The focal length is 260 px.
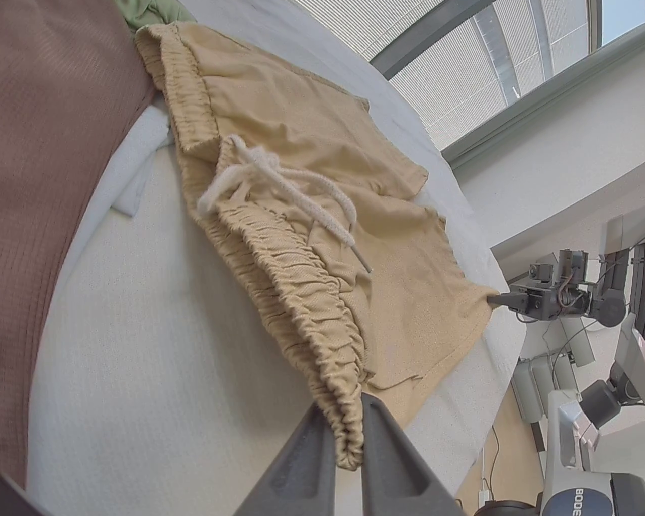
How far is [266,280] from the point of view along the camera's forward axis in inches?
4.04

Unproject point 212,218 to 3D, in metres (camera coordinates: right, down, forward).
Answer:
(-0.053, -0.019, 0.120)

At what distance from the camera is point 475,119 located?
1659 millimetres

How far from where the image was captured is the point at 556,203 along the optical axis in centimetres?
141.9

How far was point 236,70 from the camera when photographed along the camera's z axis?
18.7 centimetres

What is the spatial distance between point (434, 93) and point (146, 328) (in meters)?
1.896

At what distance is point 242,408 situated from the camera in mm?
118

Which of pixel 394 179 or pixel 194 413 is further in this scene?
pixel 394 179

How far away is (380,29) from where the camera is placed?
3.561 feet

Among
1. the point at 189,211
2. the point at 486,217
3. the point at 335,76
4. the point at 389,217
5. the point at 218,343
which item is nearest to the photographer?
the point at 218,343

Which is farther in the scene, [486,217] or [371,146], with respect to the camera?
[486,217]

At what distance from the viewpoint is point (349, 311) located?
3.91 inches

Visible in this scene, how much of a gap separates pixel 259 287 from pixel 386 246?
203 mm

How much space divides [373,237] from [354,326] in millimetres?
186

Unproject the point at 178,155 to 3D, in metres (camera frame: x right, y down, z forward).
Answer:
(-0.095, -0.067, 0.154)

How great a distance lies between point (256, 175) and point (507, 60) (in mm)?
2044

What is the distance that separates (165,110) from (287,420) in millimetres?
218

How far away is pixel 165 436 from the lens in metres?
0.089

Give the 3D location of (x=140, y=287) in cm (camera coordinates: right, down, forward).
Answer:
(-8.8, 1.4, 11.2)

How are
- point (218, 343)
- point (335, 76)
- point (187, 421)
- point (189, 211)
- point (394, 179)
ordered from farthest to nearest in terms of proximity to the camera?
point (335, 76) > point (394, 179) > point (189, 211) > point (218, 343) > point (187, 421)

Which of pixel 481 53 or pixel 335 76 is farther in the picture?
pixel 481 53

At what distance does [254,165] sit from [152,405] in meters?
0.122

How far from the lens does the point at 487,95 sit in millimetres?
1455
